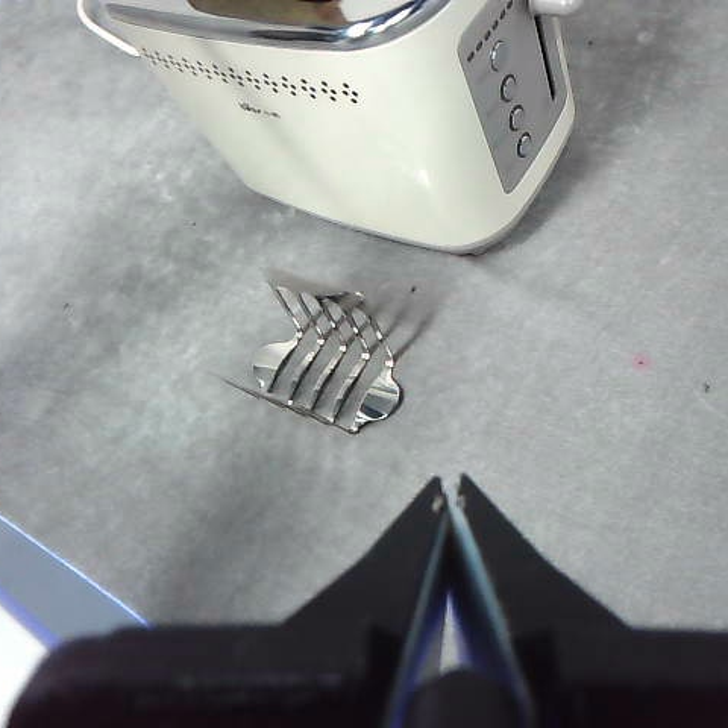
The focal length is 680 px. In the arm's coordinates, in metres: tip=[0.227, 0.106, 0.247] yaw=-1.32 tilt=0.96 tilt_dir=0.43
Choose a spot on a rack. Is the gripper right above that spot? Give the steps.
Rack: at (325, 361)
Going straight down, the gripper lands at: (574, 695)
Gap right in the image ≈ -0.143 m
Gap up in the image ≈ 0.199 m
Image right, in the arm's axes = (cos(yaw), sin(yaw)) = (cos(-1.32), sin(-1.32)) = (0.248, -0.969)
Image up, in the arm's axes = (-sin(yaw), cos(yaw)) = (0.969, 0.248)
Move = gap right × image right + gap up × image up = -0.143 × (0.248, -0.969) + 0.199 × (0.969, 0.248) = (0.157, 0.188) m
Target = tip + move = (0.227, 0.106) + (0.157, 0.188) = (0.384, 0.294) m
Length of the move = √(0.157² + 0.188²) = 0.245 m
Lined up (within 0.02 m)? 0.245 ≥ 0.02, so no
